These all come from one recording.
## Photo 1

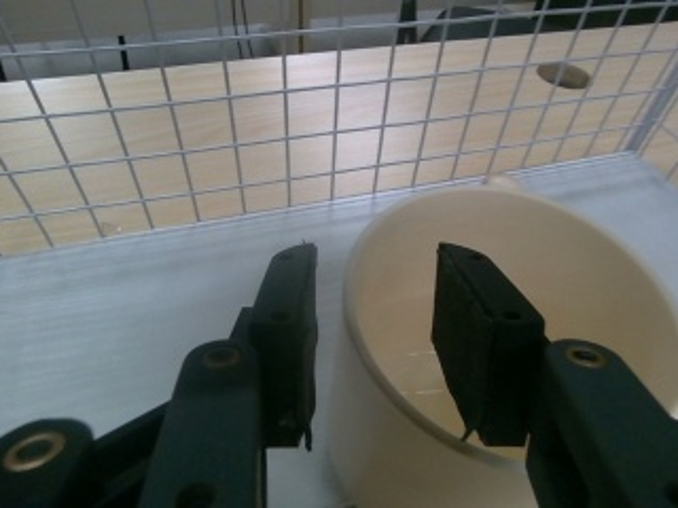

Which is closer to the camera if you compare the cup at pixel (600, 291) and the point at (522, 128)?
the cup at pixel (600, 291)

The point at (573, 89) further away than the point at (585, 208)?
yes

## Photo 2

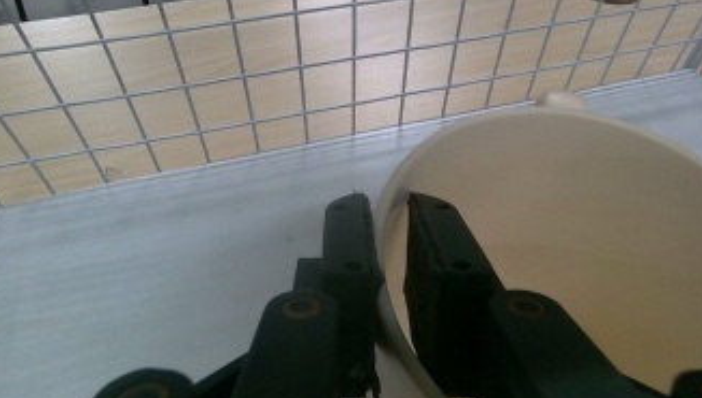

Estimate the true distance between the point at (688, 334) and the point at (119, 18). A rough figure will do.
401 millimeters

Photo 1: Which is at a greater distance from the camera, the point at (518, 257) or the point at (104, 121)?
the point at (104, 121)

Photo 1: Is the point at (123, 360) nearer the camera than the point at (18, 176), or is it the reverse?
the point at (123, 360)

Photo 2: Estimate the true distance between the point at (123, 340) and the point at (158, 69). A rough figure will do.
203 millimeters

